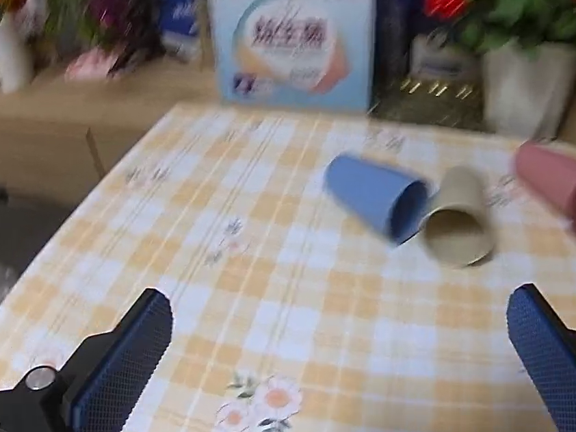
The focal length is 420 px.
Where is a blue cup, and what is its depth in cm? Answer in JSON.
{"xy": [387, 197], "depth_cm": 39.9}
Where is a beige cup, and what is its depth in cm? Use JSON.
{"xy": [455, 228], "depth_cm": 44.0}
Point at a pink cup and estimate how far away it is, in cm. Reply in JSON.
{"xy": [554, 175], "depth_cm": 45.4}
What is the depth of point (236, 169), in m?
0.532
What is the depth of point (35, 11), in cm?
91.6
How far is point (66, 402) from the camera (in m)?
0.062
